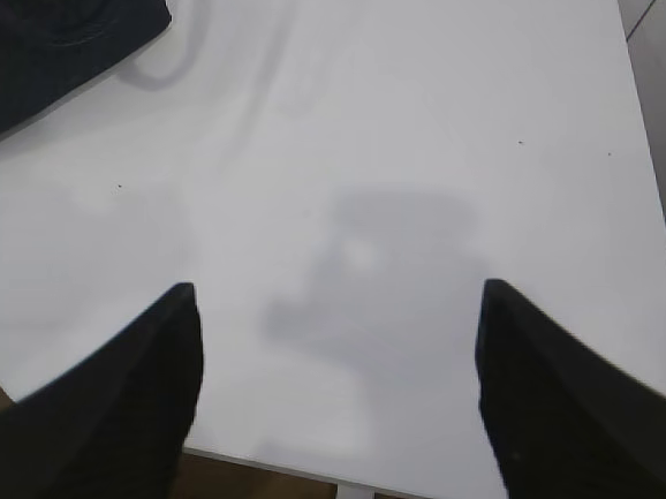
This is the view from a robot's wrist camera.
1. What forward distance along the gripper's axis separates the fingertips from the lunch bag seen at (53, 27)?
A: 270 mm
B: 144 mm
A
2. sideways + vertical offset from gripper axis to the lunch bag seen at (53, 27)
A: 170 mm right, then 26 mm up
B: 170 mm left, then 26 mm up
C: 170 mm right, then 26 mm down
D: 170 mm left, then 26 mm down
B
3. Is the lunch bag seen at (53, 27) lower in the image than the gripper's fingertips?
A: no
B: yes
A
